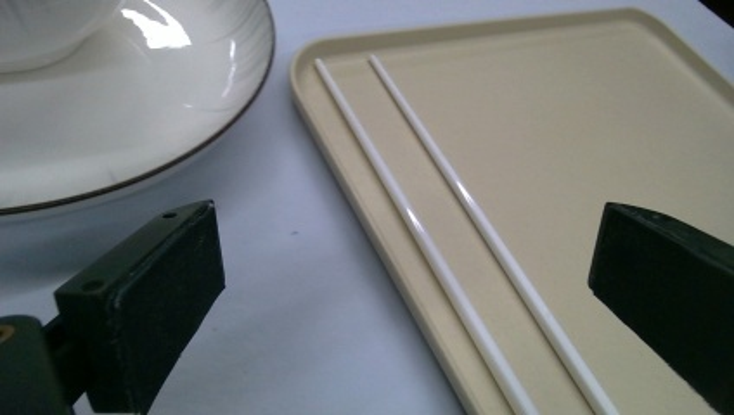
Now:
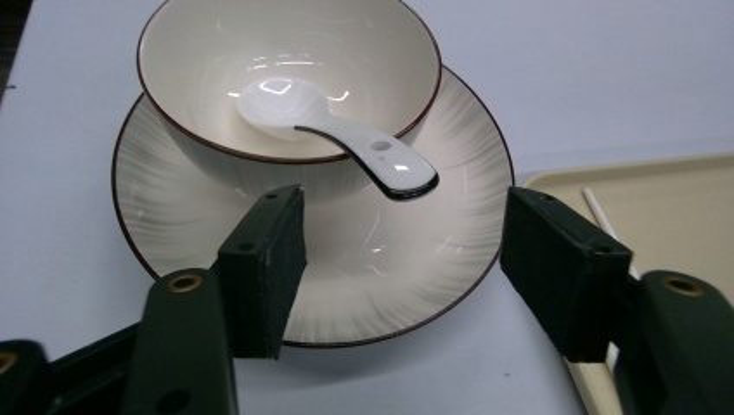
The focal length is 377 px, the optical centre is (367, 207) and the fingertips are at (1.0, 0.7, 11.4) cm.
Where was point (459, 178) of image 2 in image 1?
[224, 50]
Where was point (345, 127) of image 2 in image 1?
out of view
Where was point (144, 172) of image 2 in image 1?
out of view
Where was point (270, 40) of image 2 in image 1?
out of view
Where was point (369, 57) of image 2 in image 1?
out of view
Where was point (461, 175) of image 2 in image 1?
[226, 47]
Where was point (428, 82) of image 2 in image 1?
out of view
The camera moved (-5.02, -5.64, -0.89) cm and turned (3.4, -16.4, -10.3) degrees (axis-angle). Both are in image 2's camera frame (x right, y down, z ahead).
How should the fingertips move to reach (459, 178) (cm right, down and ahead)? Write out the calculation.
In image 1: (224, 50)
Lens distortion: small
Corrected for the turn = (224, 50) rotated by (-3.4, 16.4, 10.3) degrees = (365, 71)
Parallax in y = 71 - 178 = -107 px
Pixels from centre = 71 - 207 = -136 px
Depth = (focal length · move down - pixels from centre · move ahead) / parallax = (377 · (-5.64) - (-136) · (-0.89)) / (-107) = (-2126.28 - 121.04) / (-107) = -2247.32 / (-107) = 21.0 cm
Right of the camera = (x - centre x) · depth / focal length = (459 - 367) · 21.0 / 377 = 5.1 cm
Down from the camera = (y - centre y) · depth / focal length = (178 - 207) · 21.0 / 377 = -1.6 cm
From the fingertips = (right, down, depth) - fingertips = (5.1, -1.6, 21.0) - (1.0, 0.7, 11.4) = (4.1, -2.3, 9.6) cm
Would the fingertips close on that exact spot? no
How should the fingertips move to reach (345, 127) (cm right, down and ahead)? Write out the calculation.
In image 1: out of view, so can't triangulate
Depth by eye ≈ 13.0 cm
Right of the camera = (x - centre x) · depth / focal length = (345 - 367) · 13.0 / 377 = -0.8 cm
Down from the camera = (y - centre y) · depth / focal length = (127 - 207) · 13.0 / 377 = -2.8 cm
From the fingertips = (right, down, depth) - fingertips = (-0.8, -2.8, 13.0) - (1.0, 0.7, 11.4) = (-1.8, -3.5, 1.6) cm
Would the fingertips close on that exact spot? no
